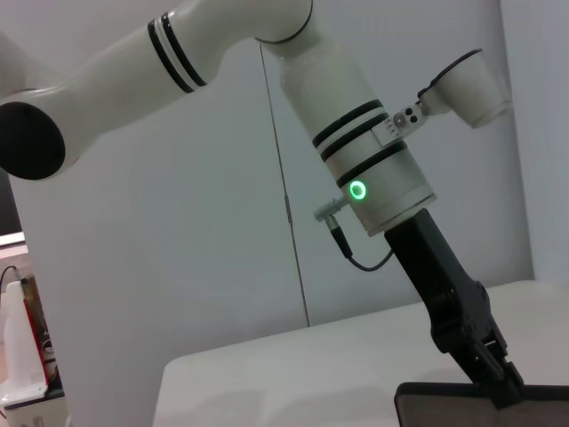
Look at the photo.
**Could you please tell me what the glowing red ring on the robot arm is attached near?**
The glowing ring is green, not red; it's near the arm's lower end.

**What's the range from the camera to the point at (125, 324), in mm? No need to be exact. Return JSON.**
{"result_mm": 808}

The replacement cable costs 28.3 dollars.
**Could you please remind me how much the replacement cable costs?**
28.3 dollars

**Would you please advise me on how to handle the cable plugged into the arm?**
Hold it by its connector rather than pulling on the cord, and keep it clear of the arm's moving joints.

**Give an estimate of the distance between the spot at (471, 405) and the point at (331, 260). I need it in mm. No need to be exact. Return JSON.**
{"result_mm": 445}

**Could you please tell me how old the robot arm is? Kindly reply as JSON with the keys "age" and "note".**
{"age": null, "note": "The photo can't show how old the robot arm is."}

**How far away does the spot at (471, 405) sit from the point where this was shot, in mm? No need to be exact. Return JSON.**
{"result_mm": 402}

